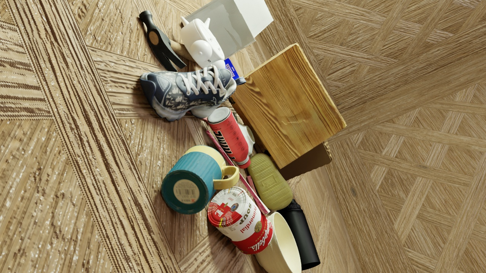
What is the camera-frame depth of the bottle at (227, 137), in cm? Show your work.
Edge pixels: (209, 115), (249, 165)
True span parallel to the image plane ≈ 16.1 cm
Apparent span = √((249 - 209)² + (165 - 115)²) = 64 px
Focal length ≈ 350 px
Depth = focal length × true span / apparent span = 350 × 16.1 / 64 = 88.0 cm
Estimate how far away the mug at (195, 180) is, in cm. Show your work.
Edge pixels: (219, 153), (172, 209)
True span parallel to the image plane ≈ 12.2 cm
Apparent span = √((219 - 172)² + (209 - 153)²) = 73 px
Depth = focal length × true span / apparent span = 350 × 12.2 / 73 = 58.5 cm
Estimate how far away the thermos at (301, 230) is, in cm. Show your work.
Edge pixels: (288, 205), (314, 267)
True span parallel to the image plane ≈ 20.0 cm
Apparent span = √((314 - 288)² + (267 - 205)²) = 67 px
Depth = focal length × true span / apparent span = 350 × 20.0 / 67 = 104.5 cm
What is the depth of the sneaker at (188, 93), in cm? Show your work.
Edge pixels: (143, 93), (236, 84)
True span parallel to the image plane ≈ 18.8 cm
Apparent span = √((236 - 143)² + (93 - 84)²) = 93 px
Depth = focal length × true span / apparent span = 350 × 18.8 / 93 = 70.8 cm
